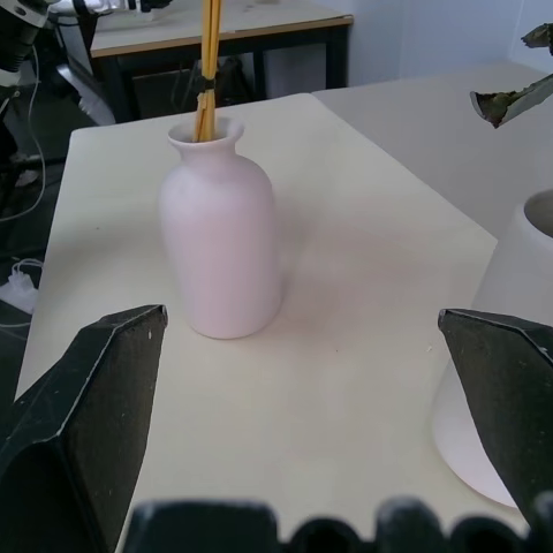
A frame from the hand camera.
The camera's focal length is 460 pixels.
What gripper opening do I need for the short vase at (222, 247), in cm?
7.3 cm
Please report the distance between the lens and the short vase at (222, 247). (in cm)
Around 27.5 cm.
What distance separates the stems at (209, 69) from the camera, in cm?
Close to 24.9 cm.
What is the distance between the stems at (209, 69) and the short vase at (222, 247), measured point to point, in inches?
Approximately 3.9 in.
